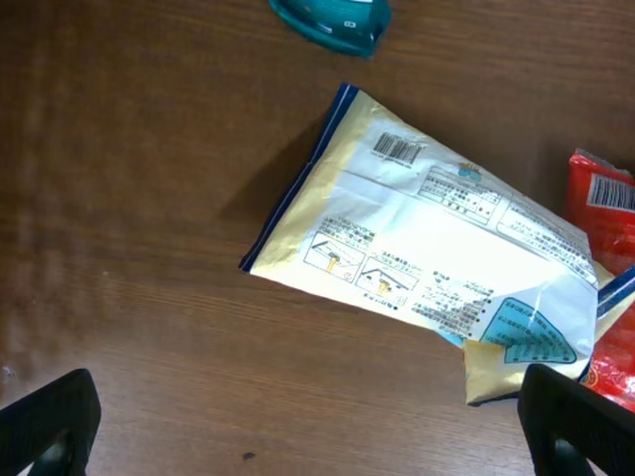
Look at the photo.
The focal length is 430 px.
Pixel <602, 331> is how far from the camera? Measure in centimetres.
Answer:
24.1
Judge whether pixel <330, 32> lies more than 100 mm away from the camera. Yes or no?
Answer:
yes
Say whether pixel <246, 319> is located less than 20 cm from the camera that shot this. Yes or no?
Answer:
no
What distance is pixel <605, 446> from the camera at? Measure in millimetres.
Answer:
69
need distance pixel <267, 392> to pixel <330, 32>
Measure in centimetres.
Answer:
24.2
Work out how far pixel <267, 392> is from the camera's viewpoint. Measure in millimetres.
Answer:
299
